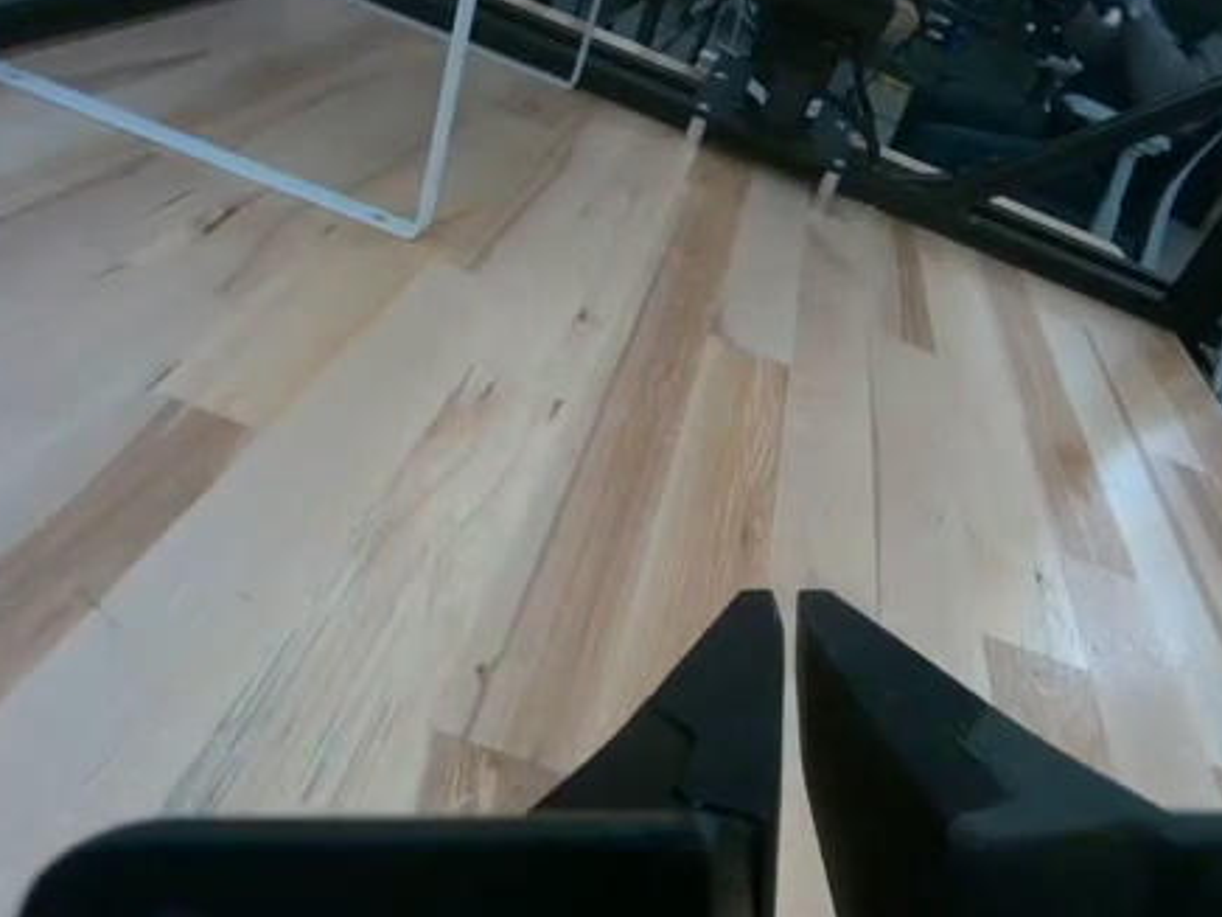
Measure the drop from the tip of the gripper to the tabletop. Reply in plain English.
The tips are 13.6 cm up.
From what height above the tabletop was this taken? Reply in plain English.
The camera is at 21.0 cm.
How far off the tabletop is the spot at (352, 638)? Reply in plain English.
It's 0.0 cm up.
